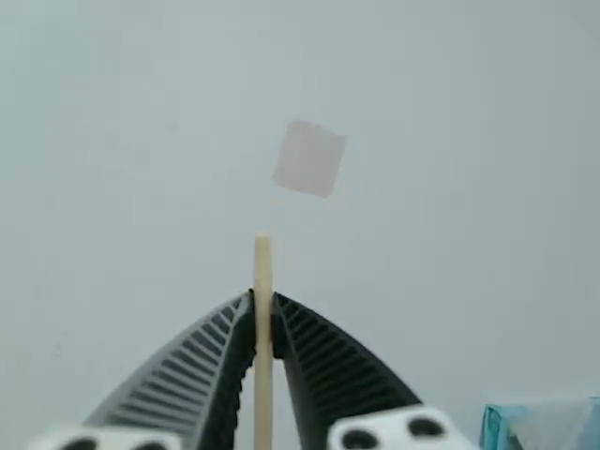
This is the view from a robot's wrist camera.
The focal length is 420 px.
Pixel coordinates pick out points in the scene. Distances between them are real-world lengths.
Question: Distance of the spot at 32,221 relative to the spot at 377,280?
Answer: It comes to 28.6cm.

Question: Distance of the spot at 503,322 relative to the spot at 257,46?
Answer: It comes to 36.7cm.

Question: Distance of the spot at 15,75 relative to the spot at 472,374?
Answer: It comes to 48.9cm.

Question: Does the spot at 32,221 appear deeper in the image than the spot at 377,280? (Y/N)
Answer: N.

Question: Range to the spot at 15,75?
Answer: The spot at 15,75 sits about 28.0cm away.

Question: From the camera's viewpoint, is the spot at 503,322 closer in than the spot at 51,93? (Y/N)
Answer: N.

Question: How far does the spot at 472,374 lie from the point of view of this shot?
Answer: Its depth is about 45.8cm.

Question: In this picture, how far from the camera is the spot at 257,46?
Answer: The depth is 31.5cm.

